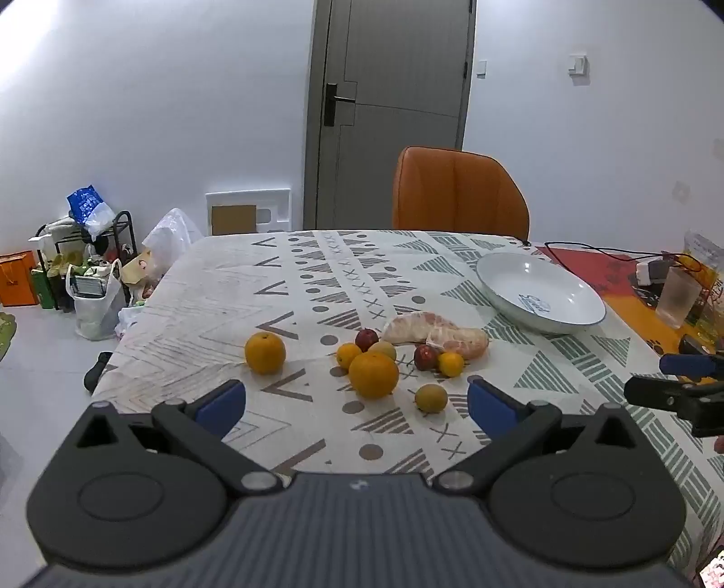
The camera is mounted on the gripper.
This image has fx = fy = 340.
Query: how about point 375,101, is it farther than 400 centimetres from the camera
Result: No.
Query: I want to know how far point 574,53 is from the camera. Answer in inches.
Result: 32.0 inches.
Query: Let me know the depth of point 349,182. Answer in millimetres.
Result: 1752 millimetres.
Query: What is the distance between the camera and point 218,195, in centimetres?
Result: 159.4 centimetres.
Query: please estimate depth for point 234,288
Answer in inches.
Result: 16.7 inches.
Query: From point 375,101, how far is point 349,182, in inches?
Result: 18.7 inches.
